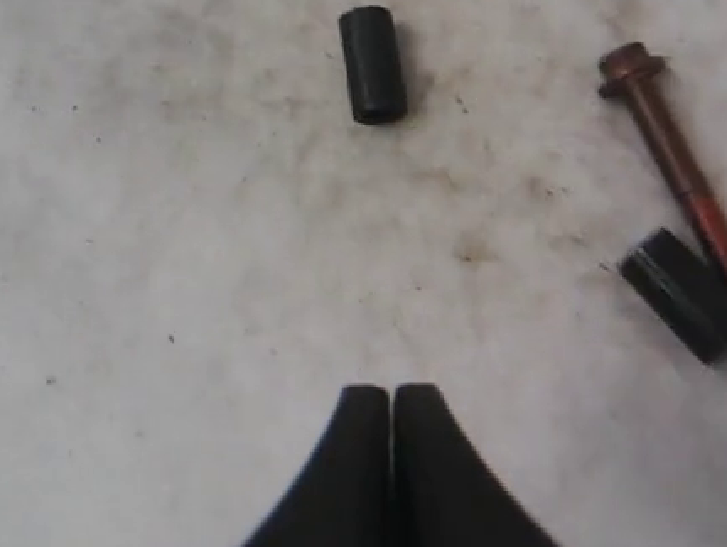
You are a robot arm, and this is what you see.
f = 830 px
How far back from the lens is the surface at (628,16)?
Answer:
The camera is 249 mm from the surface at (628,16).
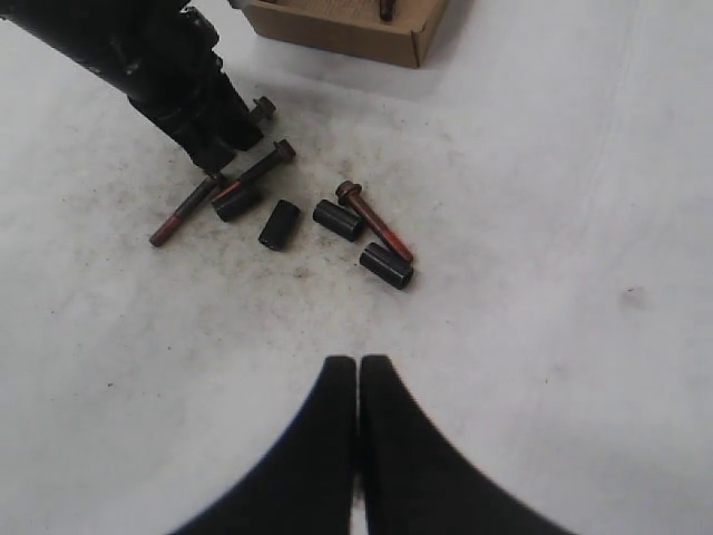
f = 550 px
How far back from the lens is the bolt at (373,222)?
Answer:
The camera is 377 mm from the bolt at (373,222).
